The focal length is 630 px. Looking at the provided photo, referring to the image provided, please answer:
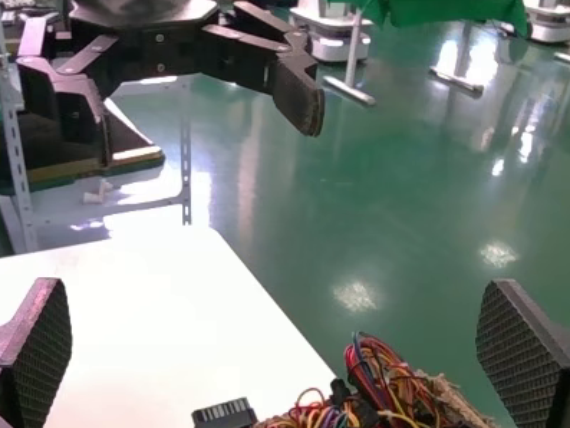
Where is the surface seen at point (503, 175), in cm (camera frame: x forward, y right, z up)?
(319.5, 106.4, 18.0)

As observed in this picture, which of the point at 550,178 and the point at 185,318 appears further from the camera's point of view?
the point at 550,178

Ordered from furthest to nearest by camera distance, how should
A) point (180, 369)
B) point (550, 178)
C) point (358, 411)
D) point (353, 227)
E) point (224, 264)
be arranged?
point (550, 178) > point (353, 227) > point (224, 264) > point (180, 369) > point (358, 411)

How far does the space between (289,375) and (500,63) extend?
4.578m

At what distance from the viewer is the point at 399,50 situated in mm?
5103

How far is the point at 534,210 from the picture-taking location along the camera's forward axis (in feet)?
9.483

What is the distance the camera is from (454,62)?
4.907 meters

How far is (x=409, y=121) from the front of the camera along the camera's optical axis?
3786mm

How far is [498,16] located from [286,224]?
232.2 cm

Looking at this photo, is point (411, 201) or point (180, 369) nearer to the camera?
point (180, 369)

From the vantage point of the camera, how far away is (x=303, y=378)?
842 millimetres

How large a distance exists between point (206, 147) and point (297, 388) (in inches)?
101.44

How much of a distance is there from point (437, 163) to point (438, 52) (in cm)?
210.7

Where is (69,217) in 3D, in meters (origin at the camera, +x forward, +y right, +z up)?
(1.736, -0.612, -0.011)

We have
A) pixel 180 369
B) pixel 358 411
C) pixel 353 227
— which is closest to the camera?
pixel 358 411

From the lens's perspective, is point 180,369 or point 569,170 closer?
point 180,369

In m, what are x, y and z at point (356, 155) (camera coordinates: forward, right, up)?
(3.303, 0.361, 0.294)

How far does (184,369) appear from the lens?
0.835 meters

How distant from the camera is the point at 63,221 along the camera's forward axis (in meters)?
1.716

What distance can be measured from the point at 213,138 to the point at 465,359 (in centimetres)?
192.5

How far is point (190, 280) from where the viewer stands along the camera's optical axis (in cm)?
101.0

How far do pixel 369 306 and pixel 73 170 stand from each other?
1082mm

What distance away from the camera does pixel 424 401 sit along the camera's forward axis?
44.3cm
